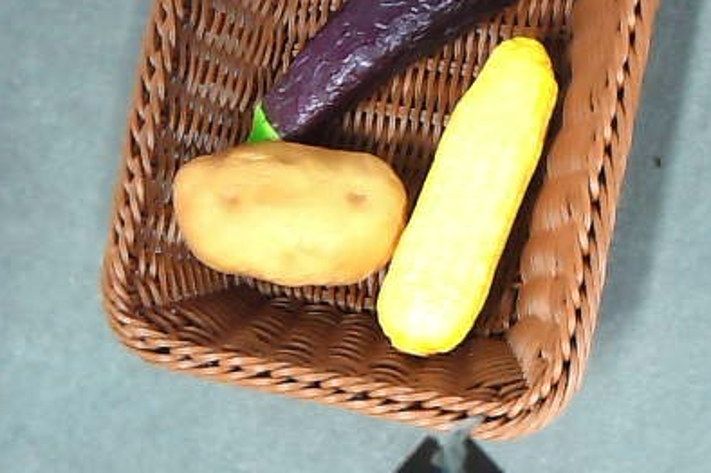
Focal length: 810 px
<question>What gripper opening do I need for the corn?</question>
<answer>About 38 mm</answer>
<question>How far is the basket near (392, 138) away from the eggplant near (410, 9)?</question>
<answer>About 58 mm</answer>
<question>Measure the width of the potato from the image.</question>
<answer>About 55 mm</answer>
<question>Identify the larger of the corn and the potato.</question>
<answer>The corn</answer>
